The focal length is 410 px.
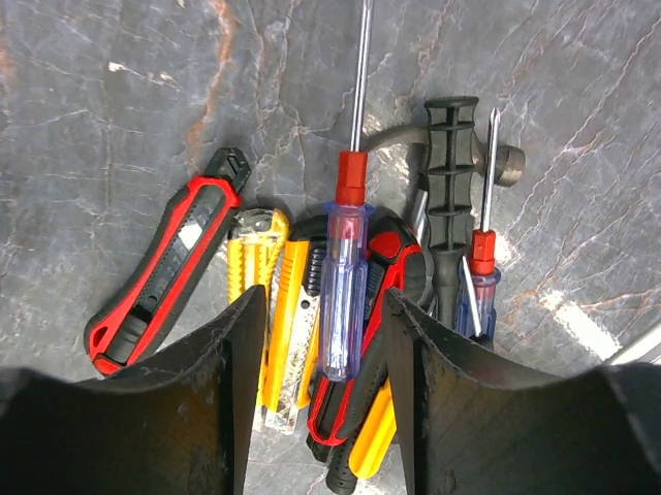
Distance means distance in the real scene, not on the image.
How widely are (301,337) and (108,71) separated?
171mm

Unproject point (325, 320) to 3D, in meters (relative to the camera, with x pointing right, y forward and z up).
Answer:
(-0.002, 0.211, -0.037)

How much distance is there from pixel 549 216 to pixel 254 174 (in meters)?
0.16

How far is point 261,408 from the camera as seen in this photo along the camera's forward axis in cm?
26.4

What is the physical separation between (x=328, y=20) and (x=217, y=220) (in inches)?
4.41

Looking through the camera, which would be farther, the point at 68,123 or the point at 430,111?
the point at 68,123

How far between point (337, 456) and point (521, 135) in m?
0.22

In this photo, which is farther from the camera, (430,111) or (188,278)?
(188,278)

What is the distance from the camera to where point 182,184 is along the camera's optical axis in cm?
21.8

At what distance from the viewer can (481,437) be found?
58 millimetres

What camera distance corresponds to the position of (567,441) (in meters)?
0.04

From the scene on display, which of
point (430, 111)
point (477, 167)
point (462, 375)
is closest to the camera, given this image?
point (462, 375)

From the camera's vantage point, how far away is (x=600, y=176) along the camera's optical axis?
0.710 feet

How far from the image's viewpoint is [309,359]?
238 mm

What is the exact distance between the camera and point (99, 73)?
0.655 feet

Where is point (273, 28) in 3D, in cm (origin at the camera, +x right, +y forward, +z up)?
(-2.7, 19.4, 10.6)

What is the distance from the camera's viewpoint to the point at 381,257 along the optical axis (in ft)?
0.68
